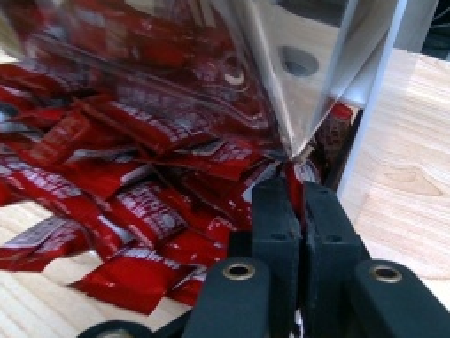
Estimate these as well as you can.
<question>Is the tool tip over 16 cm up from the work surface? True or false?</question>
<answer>false</answer>
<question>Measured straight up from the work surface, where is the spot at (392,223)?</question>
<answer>0.0 cm</answer>
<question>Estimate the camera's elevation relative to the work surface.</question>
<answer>19.1 cm</answer>
